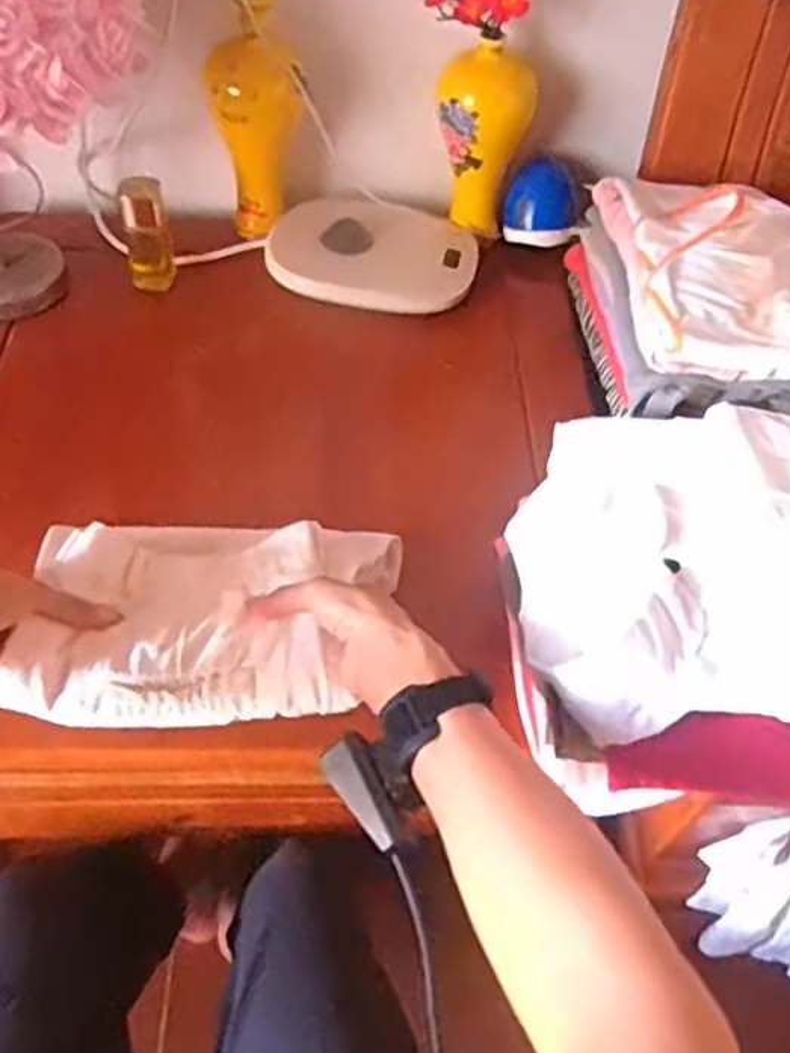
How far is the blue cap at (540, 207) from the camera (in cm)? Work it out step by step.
Edges: (541, 155), (541, 248)
True size ≈ 10.4 cm
Apparent size = 248 - 155 = 93 px
Focal length ≈ 870 px
Depth = focal length * true size / apparent size = 870 * 10.4 / 93 = 97.3 cm
